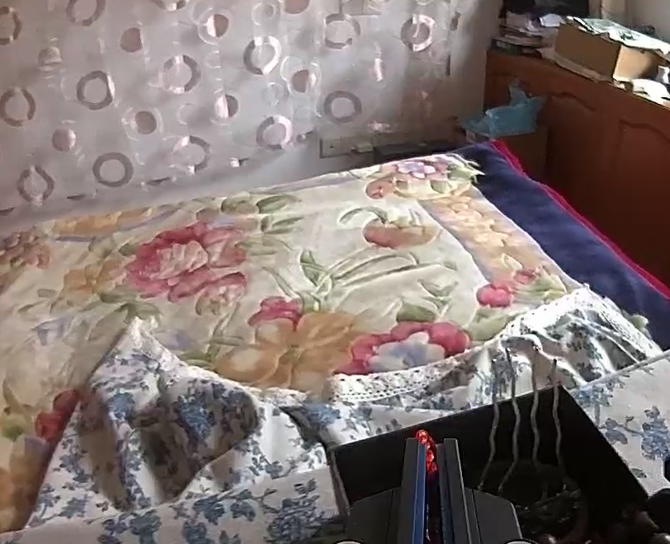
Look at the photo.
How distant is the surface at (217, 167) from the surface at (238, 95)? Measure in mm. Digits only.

296

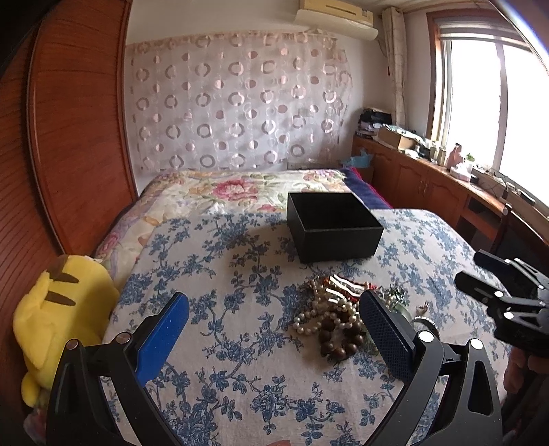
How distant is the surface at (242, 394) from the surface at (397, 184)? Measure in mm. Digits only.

1847

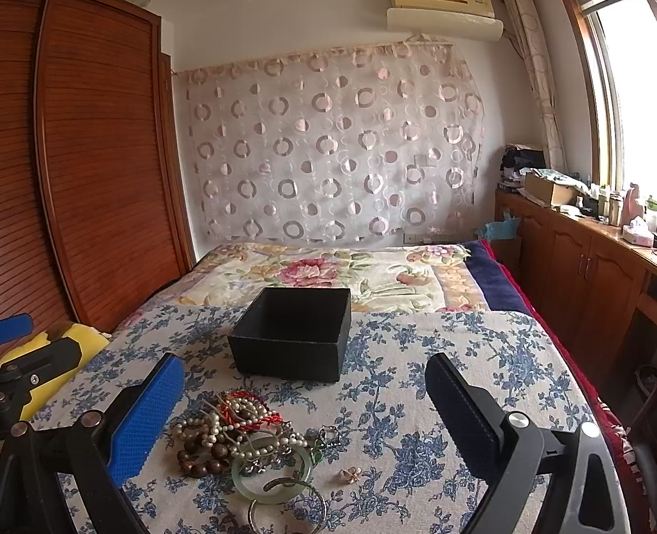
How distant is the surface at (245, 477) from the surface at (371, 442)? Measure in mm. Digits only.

117

